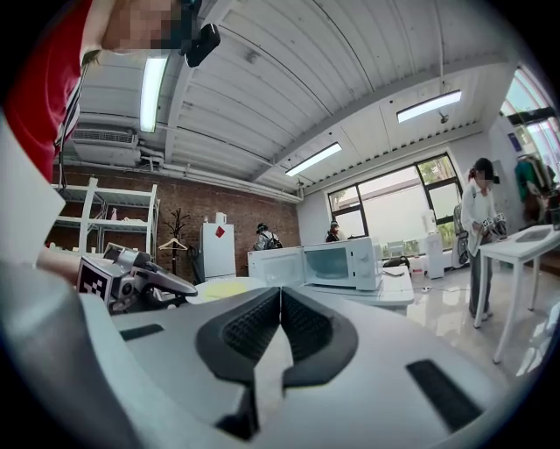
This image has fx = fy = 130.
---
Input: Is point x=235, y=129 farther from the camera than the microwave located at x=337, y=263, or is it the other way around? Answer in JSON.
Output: {"answer": "point x=235, y=129"}
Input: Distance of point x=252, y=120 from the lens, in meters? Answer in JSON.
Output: {"answer_m": 1.63}
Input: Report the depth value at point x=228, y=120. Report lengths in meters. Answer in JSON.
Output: {"answer_m": 1.56}
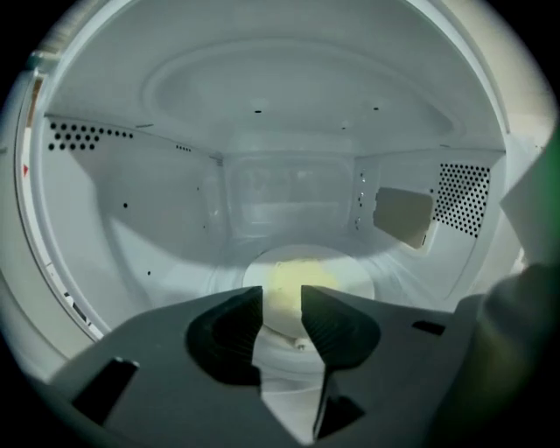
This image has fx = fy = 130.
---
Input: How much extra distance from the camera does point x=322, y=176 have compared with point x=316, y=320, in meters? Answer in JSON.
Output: {"answer_m": 0.23}
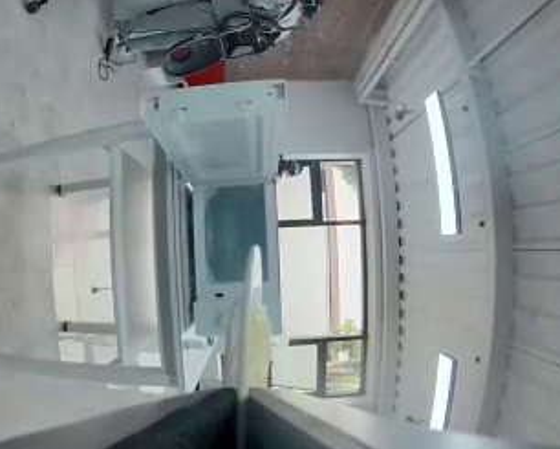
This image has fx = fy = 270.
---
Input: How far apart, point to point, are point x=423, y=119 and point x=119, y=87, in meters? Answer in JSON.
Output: {"answer_m": 2.91}
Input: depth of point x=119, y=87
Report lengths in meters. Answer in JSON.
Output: {"answer_m": 1.68}
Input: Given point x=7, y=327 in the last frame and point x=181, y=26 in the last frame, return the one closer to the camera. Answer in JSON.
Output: {"answer": "point x=7, y=327 in the last frame"}
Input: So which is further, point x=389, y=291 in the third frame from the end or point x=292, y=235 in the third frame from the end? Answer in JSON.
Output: {"answer": "point x=292, y=235 in the third frame from the end"}
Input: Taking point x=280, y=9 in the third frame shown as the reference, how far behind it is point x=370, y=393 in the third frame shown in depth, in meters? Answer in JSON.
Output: {"answer_m": 1.88}
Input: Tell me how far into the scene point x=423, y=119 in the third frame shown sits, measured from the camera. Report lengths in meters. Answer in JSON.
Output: {"answer_m": 2.85}
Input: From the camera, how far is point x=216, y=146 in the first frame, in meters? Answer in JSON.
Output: {"answer_m": 2.02}
